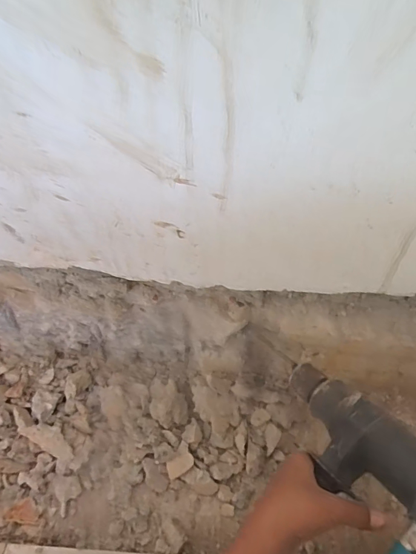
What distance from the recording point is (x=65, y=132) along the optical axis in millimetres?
361

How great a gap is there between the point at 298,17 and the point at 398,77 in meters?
0.091

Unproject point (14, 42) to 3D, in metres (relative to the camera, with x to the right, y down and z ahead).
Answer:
(-0.149, -0.181, 0.303)

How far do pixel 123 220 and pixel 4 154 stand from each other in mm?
134

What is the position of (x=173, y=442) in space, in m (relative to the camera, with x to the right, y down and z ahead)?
(-0.057, 0.275, 0.654)

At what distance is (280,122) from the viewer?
33.7cm

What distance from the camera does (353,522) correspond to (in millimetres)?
366

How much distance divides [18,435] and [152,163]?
1.788 feet

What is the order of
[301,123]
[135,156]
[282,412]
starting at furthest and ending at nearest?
[282,412] > [135,156] > [301,123]

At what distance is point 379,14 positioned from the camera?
266mm

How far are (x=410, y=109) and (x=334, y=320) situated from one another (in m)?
0.326

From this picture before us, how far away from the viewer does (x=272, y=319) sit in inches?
24.38

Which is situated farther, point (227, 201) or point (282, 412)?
point (282, 412)

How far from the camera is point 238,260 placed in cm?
48.8

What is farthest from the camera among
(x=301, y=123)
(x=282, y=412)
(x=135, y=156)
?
(x=282, y=412)

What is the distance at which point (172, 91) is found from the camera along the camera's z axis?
1.062 ft

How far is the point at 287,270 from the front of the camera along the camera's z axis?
0.499m

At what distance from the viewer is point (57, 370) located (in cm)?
72.4

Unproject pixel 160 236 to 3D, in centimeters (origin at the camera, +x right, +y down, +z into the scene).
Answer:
(-5.6, -4.8, 46.6)

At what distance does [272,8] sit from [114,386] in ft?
2.026

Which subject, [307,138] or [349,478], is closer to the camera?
[307,138]

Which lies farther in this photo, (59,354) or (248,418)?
(59,354)

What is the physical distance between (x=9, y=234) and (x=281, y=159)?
33.8 cm
